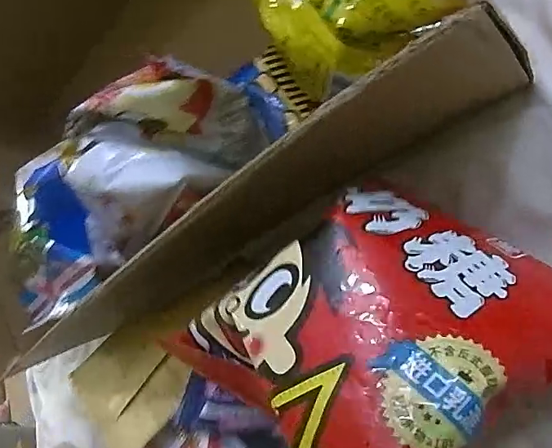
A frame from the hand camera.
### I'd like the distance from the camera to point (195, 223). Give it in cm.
14.0 centimetres

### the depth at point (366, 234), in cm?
11.5 centimetres

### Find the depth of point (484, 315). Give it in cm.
9.5 centimetres

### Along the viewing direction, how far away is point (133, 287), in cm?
17.5 centimetres

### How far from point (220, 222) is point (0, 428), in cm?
176.1 centimetres

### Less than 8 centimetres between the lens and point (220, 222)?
nope

